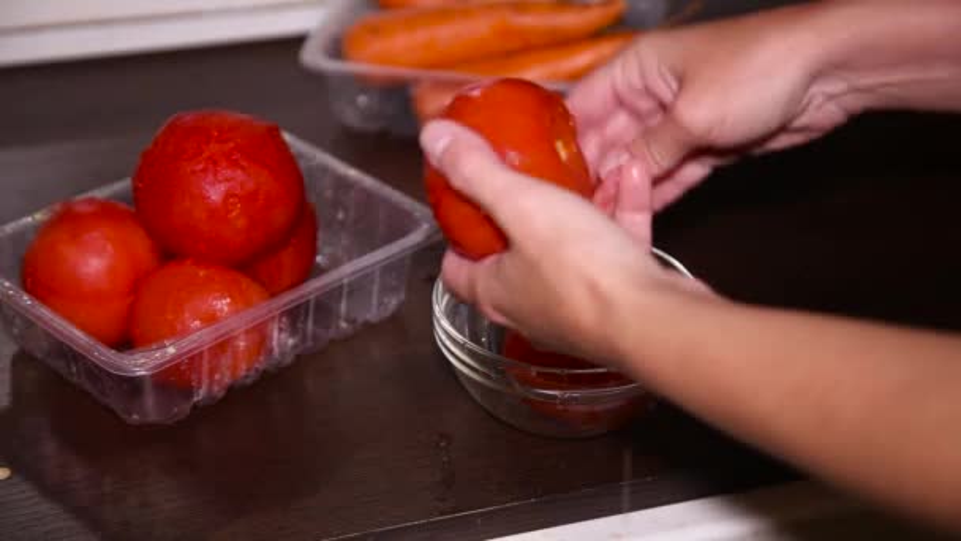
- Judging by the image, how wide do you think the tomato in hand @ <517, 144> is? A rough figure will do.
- about 7 cm
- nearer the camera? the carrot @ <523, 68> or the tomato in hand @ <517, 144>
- the tomato in hand
